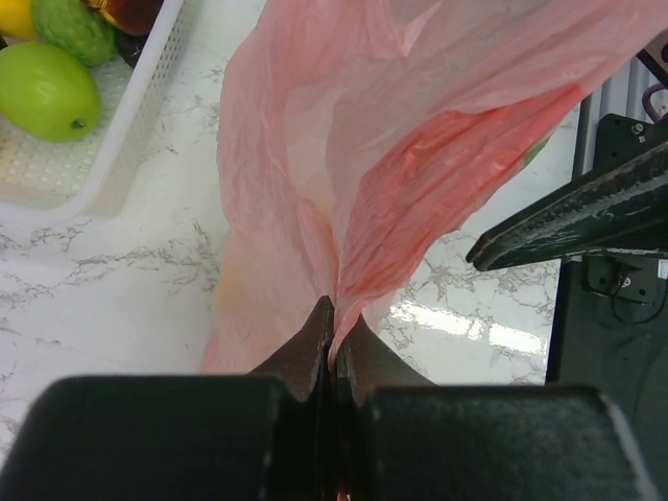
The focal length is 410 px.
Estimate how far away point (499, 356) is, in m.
0.378
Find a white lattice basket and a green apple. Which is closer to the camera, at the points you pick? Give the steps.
White lattice basket: pixel (52, 183), depth ≈ 38.7 cm
Green apple: pixel (49, 94), depth ≈ 33.5 cm
Depths: 33.5 < 38.7
Closer: green apple
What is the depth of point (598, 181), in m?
0.075
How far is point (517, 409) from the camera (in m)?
0.032
